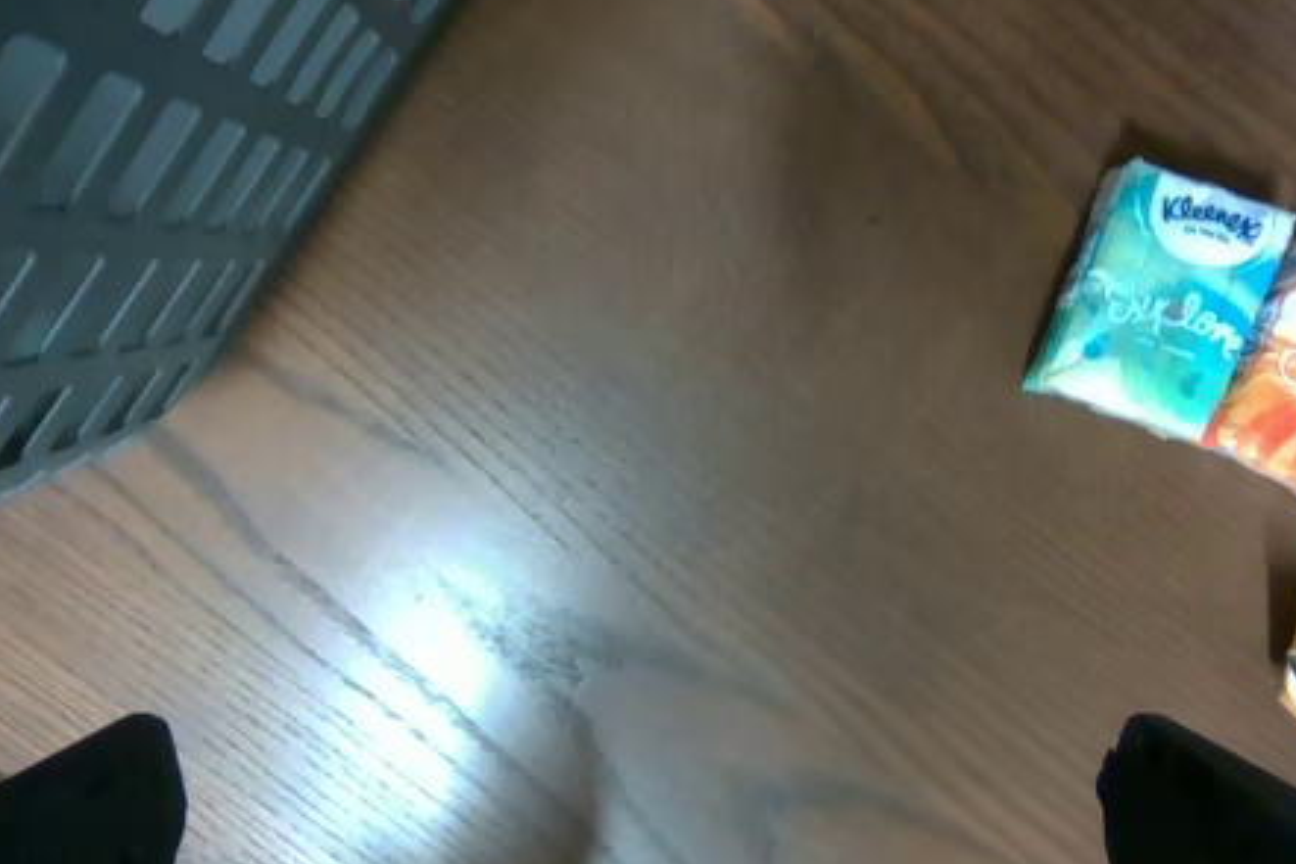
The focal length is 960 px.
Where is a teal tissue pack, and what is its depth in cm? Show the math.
Location: (1185, 242)
Edges: (1118, 414), (1206, 183)
Apparent size = √((1206 − 1118)² + (414 − 183)²) = 247 px
Physical size ≈ 7.3 cm
Depth = focal length × physical size ÷ apparent size = 960 × 7.3 ÷ 247 = 28.4 cm
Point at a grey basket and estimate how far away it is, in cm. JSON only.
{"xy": [33, 101], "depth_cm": 15.3}
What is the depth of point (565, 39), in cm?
31.6
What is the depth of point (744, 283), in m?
0.320
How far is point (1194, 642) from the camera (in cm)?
32.3
